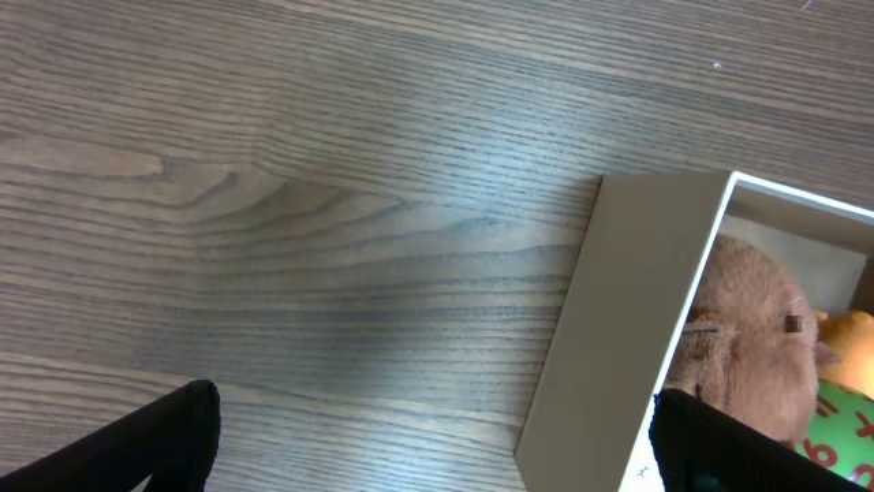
* **the brown plush at x=747, y=354 lateral displacement relative to the gripper (mm; positive means left):** -120
* **the brown plush at x=747, y=354 ahead of fingertips along the gripper's axis (mm):** 63
